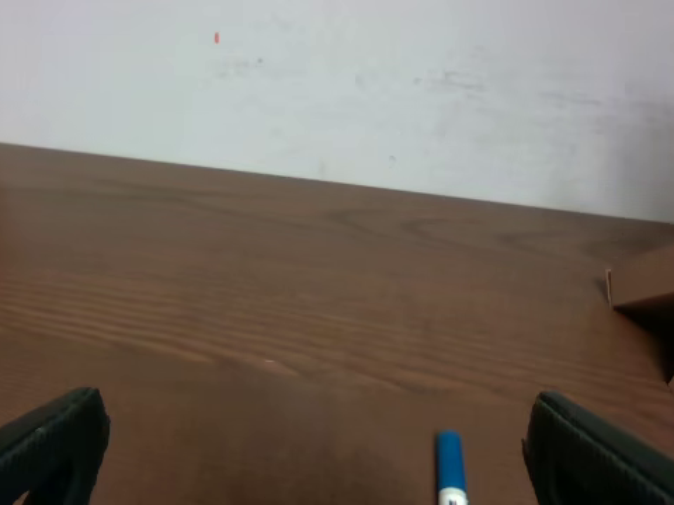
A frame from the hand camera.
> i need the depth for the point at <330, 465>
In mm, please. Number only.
270
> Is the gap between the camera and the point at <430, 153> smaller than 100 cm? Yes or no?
yes
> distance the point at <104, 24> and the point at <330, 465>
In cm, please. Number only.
57.2
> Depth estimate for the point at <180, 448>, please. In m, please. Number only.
0.268
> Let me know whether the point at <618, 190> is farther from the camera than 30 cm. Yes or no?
yes
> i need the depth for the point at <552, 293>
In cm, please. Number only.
45.0
